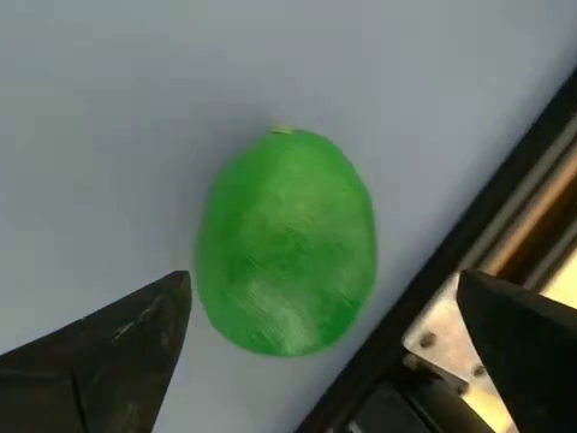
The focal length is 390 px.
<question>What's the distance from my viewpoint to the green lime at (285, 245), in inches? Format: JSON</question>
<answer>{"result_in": 4.6}</answer>
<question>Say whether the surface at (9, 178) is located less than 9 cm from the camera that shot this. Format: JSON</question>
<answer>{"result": false}</answer>
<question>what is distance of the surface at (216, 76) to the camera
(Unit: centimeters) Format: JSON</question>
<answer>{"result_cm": 14.3}</answer>
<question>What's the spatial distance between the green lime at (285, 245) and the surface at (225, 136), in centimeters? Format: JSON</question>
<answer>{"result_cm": 5.8}</answer>
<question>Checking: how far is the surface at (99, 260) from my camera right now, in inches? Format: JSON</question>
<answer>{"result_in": 5.9}</answer>
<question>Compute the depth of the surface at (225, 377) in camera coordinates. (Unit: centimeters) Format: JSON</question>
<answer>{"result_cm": 19.0}</answer>
